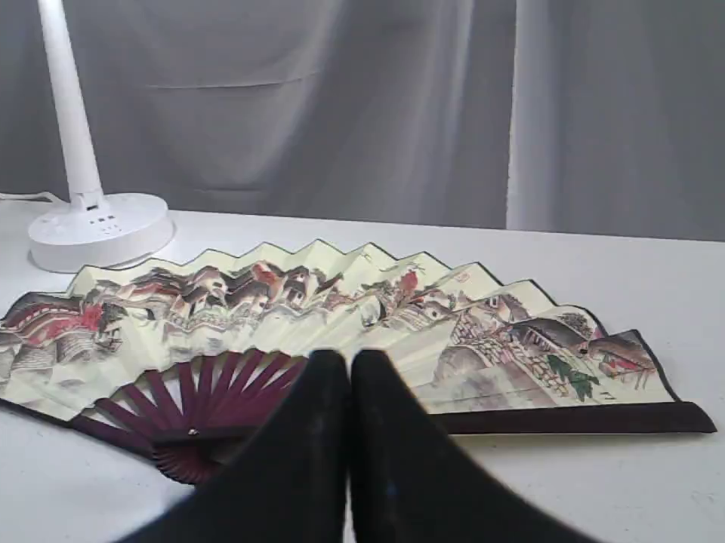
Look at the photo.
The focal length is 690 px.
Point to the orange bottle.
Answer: not in this picture
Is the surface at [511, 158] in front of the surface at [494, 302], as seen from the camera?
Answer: no
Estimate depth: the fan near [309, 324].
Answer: about 0.56 m
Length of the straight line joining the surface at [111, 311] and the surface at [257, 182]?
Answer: about 1.04 m
